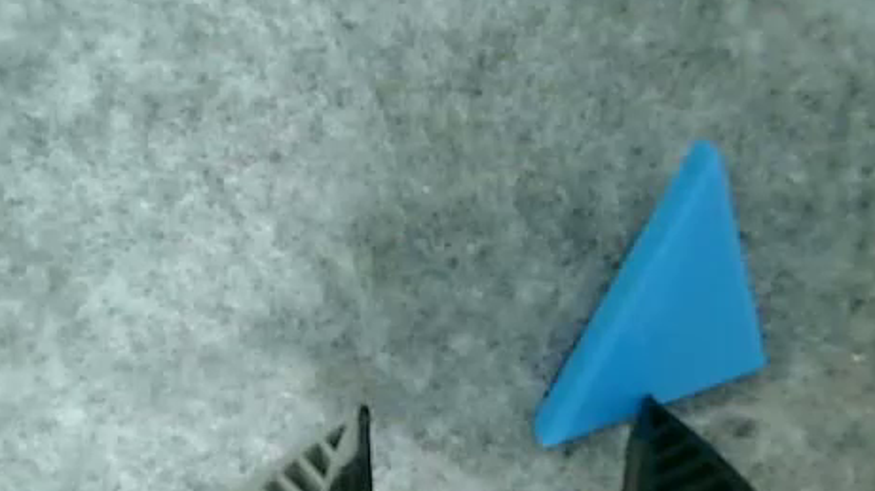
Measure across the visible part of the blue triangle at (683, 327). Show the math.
Real size ≈ 2.4 cm
Endpoints: (612, 286), (755, 369)
Apparent size = sqrt((755 - 612)^2 + (369 - 286)^2) = 165 px
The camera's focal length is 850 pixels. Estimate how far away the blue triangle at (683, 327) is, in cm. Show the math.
Distance from the camera = focal length * real size / apparent size = 850 * 2.4 / 165 = 12.4 cm
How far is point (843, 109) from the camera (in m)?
0.119
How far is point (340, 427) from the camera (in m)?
0.118
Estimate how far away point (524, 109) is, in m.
0.118
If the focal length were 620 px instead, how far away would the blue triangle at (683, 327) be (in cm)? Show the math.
Distance from the camera = focal length * real size / apparent size = 620 * 2.4 / 165 = 9.0 cm
